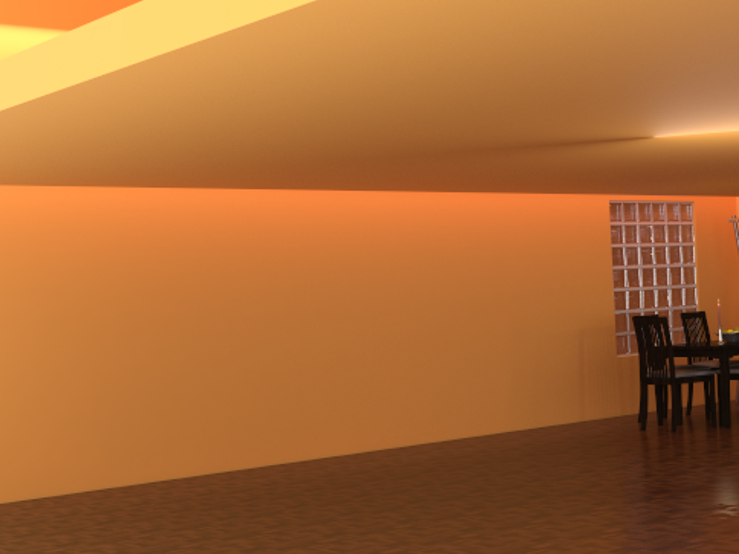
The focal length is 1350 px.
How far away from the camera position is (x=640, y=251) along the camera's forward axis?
11.0 metres

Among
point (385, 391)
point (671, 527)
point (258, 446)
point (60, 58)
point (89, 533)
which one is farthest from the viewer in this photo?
point (385, 391)

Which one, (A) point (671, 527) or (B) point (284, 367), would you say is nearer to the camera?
(A) point (671, 527)

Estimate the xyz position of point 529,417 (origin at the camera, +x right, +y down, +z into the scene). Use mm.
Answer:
(1193, 1052, 10086)

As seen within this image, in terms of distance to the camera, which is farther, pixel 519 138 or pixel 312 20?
pixel 519 138

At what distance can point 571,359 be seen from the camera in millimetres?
10412

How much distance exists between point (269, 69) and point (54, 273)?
3893mm

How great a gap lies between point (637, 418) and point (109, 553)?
18.8 ft

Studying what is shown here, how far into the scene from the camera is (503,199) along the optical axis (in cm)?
1003

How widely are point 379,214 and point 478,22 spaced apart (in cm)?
563

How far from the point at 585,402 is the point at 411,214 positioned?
2.24 metres

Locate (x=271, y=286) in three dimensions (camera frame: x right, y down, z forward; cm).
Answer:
(-63, 6, 866)

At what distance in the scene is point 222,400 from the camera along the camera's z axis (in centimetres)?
838

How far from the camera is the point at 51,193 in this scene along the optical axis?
773 cm

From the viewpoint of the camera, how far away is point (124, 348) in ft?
26.1

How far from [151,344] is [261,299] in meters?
0.85

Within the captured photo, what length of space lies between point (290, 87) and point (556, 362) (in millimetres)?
6151

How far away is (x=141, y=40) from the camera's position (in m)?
3.92

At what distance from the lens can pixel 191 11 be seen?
371 cm

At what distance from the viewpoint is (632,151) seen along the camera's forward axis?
717 cm

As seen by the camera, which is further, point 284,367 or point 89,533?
point 284,367

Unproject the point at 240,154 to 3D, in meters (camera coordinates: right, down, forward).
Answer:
(-0.60, -0.57, 6.33)

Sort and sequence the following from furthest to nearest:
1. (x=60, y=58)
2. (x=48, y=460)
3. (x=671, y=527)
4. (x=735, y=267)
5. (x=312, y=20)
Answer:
(x=735, y=267) > (x=48, y=460) > (x=671, y=527) > (x=60, y=58) > (x=312, y=20)
